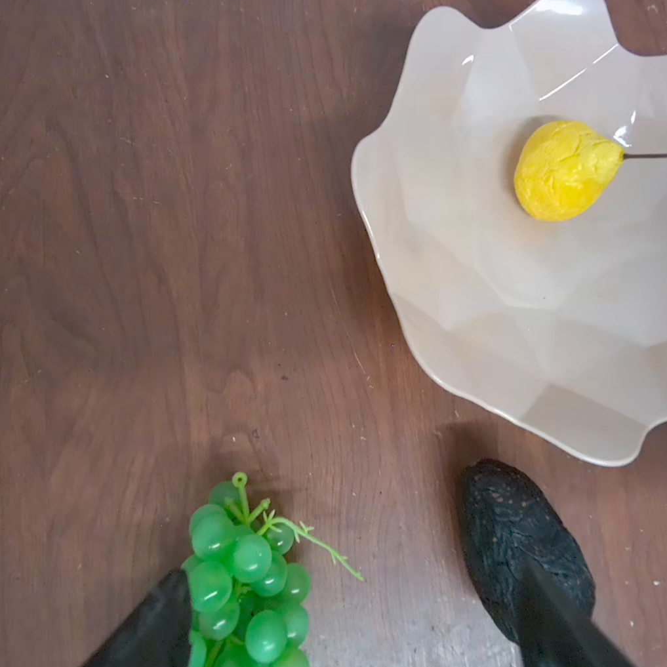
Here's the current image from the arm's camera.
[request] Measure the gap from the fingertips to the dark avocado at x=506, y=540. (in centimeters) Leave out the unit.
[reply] 14.8
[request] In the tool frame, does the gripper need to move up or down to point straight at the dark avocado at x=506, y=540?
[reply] down
